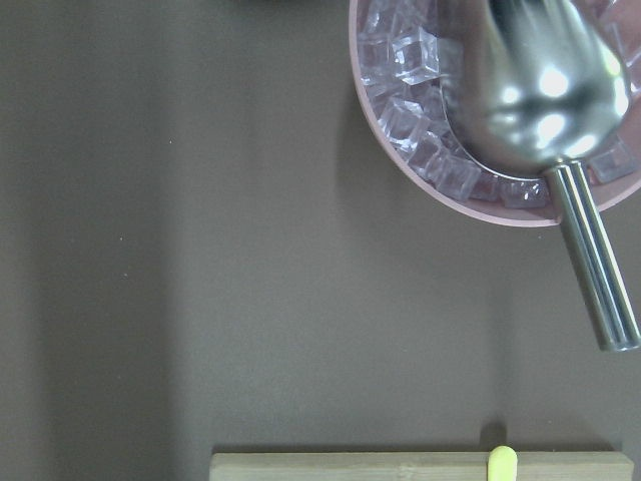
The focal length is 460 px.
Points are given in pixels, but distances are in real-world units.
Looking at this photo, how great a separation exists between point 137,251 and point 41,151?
0.09 meters

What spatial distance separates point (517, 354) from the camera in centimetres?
35.8

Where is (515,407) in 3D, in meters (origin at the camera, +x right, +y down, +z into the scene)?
(0.152, 0.132, 0.363)

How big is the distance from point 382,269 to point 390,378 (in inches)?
3.32

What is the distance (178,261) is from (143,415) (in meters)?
0.12

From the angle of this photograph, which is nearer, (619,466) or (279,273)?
(279,273)

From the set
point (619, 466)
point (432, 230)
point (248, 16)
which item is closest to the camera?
point (248, 16)

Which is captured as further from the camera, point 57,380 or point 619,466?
point 619,466

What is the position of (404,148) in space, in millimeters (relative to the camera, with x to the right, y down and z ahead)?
(48, -52, 269)

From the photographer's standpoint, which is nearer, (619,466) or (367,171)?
(367,171)

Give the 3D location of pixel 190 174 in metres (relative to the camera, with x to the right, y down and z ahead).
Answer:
(-0.090, -0.044, 0.319)

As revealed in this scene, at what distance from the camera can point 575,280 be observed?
356 mm

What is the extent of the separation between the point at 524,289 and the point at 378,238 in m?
0.12

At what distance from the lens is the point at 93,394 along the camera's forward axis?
13.03 inches

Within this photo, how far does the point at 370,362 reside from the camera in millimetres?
347

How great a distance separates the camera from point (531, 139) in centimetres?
23.7

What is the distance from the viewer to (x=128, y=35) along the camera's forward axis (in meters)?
0.30

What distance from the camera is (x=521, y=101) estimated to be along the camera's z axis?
237 millimetres

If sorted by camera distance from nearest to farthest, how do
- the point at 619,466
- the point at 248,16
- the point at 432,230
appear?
the point at 248,16, the point at 432,230, the point at 619,466

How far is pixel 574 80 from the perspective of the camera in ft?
0.76

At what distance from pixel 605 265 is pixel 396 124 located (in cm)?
13.1

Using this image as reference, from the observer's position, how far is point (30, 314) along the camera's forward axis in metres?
0.32

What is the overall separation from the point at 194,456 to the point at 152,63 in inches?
11.06
